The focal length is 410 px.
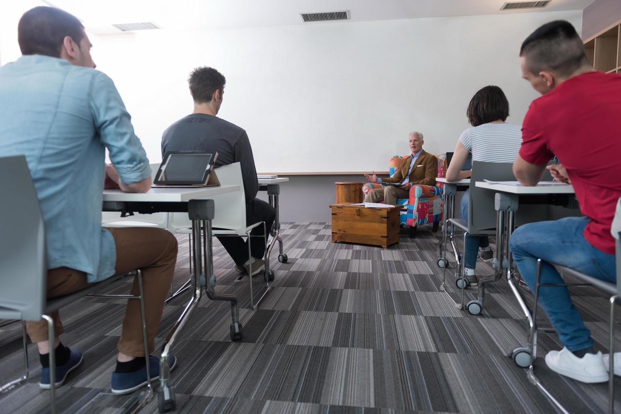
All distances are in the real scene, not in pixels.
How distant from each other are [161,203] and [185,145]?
0.81 m

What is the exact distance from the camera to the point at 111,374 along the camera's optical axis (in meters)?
1.50

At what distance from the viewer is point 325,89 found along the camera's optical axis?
561cm

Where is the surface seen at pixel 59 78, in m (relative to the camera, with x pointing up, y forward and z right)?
(0.34, 1.06, -0.66)

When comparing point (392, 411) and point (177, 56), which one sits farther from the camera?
point (177, 56)

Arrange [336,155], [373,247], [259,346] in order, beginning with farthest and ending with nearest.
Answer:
[336,155]
[373,247]
[259,346]

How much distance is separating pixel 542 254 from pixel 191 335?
148 cm

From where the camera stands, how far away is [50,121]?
1.04m

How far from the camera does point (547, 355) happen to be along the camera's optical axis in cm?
150

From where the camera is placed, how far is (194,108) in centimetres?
239

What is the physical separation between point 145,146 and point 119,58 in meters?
1.34

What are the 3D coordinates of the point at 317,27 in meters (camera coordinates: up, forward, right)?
(2.48, 5.57, 0.10)

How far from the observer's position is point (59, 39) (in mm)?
1131

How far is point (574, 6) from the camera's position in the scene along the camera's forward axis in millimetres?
5082

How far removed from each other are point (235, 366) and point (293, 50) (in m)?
4.94

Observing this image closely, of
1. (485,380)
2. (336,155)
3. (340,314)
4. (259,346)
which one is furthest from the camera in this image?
(336,155)

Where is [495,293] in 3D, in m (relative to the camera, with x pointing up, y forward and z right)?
(-0.52, 2.42, 1.11)

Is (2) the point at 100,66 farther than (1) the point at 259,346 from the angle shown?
Yes

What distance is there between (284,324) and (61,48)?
1.45 meters

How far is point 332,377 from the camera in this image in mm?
1463

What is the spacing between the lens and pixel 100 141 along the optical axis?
3.85 feet

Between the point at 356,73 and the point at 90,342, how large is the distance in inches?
188
